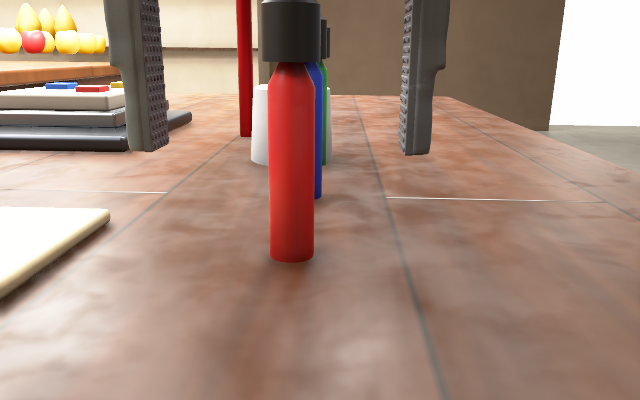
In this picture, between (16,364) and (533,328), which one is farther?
(533,328)

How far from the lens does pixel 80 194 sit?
330mm

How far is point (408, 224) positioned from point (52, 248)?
0.565 ft

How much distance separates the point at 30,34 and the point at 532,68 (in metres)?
5.63

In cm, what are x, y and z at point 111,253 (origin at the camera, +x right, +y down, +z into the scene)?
(-9.5, 2.4, 23.4)

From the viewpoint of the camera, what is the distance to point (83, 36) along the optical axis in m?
3.21

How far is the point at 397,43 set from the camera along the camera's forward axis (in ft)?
21.16

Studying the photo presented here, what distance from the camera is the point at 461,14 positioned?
6327 mm

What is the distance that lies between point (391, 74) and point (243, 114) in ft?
20.55

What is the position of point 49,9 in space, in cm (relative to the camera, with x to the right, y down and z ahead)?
(-292.5, -206.0, 558.7)

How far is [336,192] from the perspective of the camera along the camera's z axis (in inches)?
13.44

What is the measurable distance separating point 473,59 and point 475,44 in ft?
0.59

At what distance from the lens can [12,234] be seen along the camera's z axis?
0.767ft

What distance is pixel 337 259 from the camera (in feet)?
0.76

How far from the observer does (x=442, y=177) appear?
386mm

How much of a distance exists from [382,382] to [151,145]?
0.477 ft

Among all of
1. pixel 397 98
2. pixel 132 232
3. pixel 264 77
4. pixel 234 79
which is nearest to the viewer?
pixel 132 232

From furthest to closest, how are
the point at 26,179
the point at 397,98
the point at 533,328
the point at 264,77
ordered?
1. the point at 264,77
2. the point at 397,98
3. the point at 26,179
4. the point at 533,328

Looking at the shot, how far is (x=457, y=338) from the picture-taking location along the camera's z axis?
167 millimetres

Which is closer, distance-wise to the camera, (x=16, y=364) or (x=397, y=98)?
(x=16, y=364)

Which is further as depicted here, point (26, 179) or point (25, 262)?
point (26, 179)

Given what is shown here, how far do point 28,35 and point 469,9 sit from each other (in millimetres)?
5065

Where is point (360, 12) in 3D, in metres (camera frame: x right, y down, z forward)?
(0.499, -2.310, 6.366)
